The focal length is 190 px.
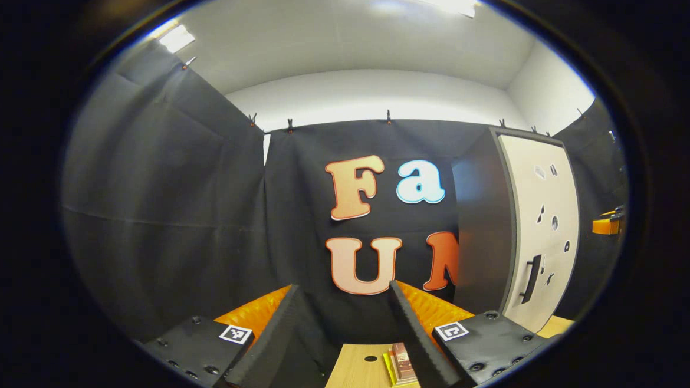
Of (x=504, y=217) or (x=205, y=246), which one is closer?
(x=504, y=217)

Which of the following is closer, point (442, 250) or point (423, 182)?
point (442, 250)

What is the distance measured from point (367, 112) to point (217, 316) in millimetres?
1335

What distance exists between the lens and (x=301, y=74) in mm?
1781

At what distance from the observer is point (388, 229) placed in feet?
2.636

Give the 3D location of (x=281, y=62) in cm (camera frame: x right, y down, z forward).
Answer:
(-69.0, -165.9, 151.6)

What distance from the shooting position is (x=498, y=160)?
35.1 centimetres

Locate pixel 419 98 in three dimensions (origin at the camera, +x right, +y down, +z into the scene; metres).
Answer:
(0.742, -1.088, 1.550)

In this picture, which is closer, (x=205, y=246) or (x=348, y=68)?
(x=205, y=246)

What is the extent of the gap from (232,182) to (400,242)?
76.7 centimetres

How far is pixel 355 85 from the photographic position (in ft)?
5.388

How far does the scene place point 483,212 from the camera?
1.446 feet

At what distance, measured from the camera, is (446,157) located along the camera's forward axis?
86.1 cm

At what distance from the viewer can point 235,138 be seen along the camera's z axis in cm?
71.1

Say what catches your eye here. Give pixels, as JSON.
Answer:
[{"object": "wooden table", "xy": [360, 380]}]

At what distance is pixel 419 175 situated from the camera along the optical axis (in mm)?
854

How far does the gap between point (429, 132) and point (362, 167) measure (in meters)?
0.442

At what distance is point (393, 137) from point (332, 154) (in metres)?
0.337
